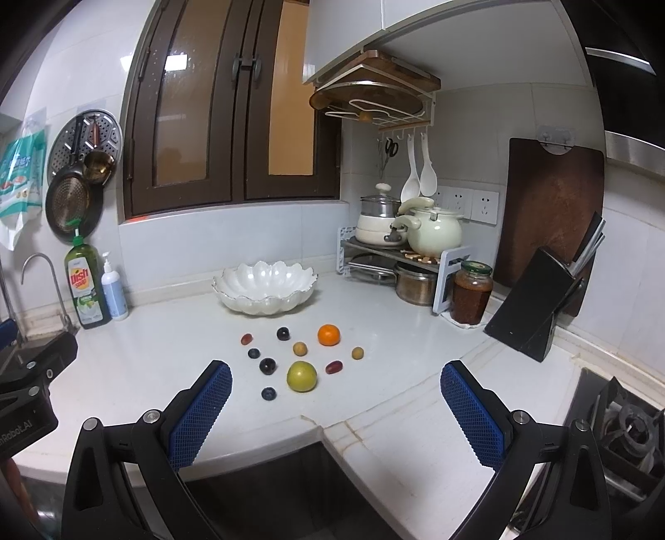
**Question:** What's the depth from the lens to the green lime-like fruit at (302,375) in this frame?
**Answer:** Approximately 360 mm

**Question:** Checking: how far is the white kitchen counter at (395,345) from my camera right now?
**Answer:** Approximately 502 mm

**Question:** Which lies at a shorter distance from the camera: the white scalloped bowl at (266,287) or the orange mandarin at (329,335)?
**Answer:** The orange mandarin

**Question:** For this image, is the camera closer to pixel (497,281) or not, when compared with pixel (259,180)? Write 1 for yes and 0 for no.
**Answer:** 1

